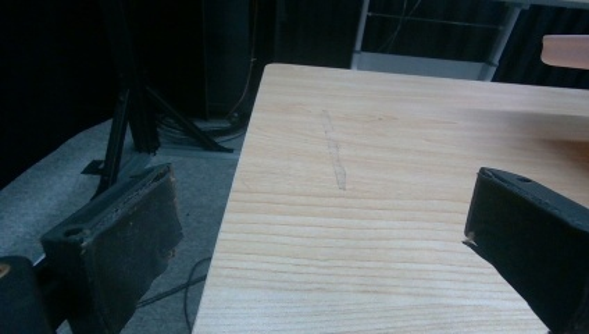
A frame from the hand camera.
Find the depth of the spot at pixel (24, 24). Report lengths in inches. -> 35.7
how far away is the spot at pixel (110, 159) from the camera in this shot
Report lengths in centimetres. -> 104.6
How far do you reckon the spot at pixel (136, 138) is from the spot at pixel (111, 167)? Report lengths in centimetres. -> 19.1
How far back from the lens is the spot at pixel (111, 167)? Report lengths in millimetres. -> 1049
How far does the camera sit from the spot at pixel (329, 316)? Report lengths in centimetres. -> 13.7
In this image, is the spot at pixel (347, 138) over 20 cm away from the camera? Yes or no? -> yes
